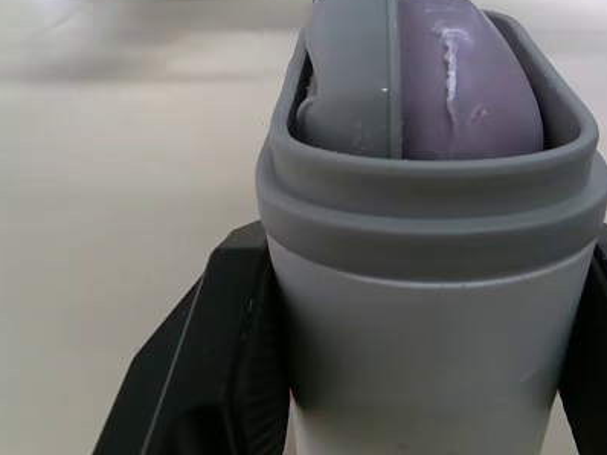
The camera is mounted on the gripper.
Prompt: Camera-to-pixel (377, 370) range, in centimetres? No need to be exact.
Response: Around 7 cm

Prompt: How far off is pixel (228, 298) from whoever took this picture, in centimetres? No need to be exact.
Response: Around 7 cm

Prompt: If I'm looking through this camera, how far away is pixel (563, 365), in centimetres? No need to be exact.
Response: Around 8 cm

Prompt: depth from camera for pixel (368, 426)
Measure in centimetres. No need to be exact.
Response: Around 8 cm

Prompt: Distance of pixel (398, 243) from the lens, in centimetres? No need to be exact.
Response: Around 6 cm

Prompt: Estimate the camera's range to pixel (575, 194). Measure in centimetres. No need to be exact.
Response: Around 6 cm

